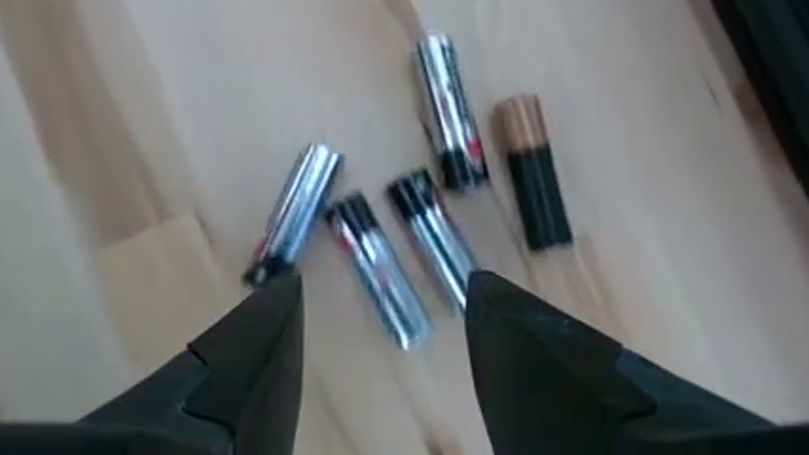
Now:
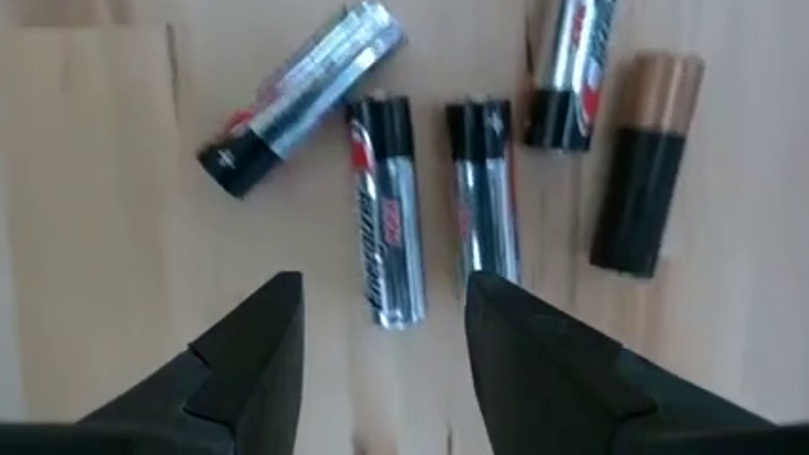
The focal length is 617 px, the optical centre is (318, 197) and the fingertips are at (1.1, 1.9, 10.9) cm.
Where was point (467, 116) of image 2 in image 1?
[401, 188]
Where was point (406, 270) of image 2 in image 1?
[404, 303]
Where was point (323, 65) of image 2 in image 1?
[300, 194]
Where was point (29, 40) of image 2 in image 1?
[111, 253]
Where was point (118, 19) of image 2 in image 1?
[162, 218]
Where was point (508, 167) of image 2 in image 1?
[441, 209]
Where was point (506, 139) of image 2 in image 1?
[432, 191]
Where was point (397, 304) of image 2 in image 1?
[411, 330]
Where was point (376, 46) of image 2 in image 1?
[327, 169]
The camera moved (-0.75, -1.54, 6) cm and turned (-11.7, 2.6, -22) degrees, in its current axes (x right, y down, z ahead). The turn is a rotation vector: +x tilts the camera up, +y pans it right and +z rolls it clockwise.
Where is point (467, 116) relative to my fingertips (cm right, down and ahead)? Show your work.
Match in image 1: (401, 188)
Lens distortion: small
Corrected for the turn = (401, 188) rotated by (11.7, -2.6, 22) degrees = (396, 91)
Disparity in x = 396 - 467 = -71 px
Pixels from centre = 396 - 318 = 78 px
Depth = (focal length * move right - pixels from centre * move ahead) / disparity = (617 * (-0.75) - 78 * 6) / (-71) = (-462.75 - 468) / (-71) = -930.75 / (-71) = 13.1 cm
Right of the camera = (x - centre x) * depth / focal length = (467 - 318) * 13.1 / 617 = 3.2 cm
Down from the camera = (y - centre y) * depth / focal length = (116 - 197) * 13.1 / 617 = -1.7 cm
Offset = (right, down, depth) - fingertips = (3.2, -1.7, 13.1) - (1.1, 1.9, 10.9) = (2.1, -3.6, 2.2) cm
Is that point where the fingertips would close? no
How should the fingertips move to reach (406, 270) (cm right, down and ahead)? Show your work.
Match in image 1: (404, 303)
Lens distortion: small
Corrected for the turn = (404, 303) rotated by (11.7, -2.6, 22) degrees = (354, 197)
Disparity in y = 197 - 270 = -73 px
Pixels from centre = 197 - 197 = 0 px
Depth = (focal length * move down - pixels from centre * move ahead) / disparity = (617 * (-1.54) - 0 * 6) / (-73) = (-950.18 - 0) / (-73) = -950.18 / (-73) = 13.0 cm
Right of the camera = (x - centre x) * depth / focal length = (406 - 318) * 13.0 / 617 = 1.9 cm
Down from the camera = (y - centre y) * depth / focal length = (270 - 197) * 13.0 / 617 = 1.5 cm
Offset = (right, down, depth) - fingertips = (1.9, 1.5, 13.0) - (1.1, 1.9, 10.9) = (0.8, -0.4, 2.1) cm
Is that point where the fingertips would close? no
